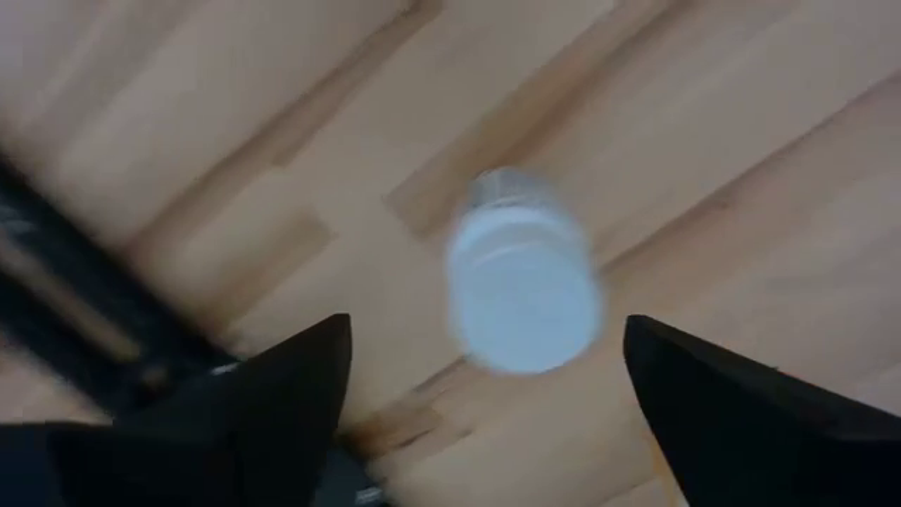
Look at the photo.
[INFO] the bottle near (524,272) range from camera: 13 centimeters
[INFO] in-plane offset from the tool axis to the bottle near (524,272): right 1 centimeter, up 1 centimeter
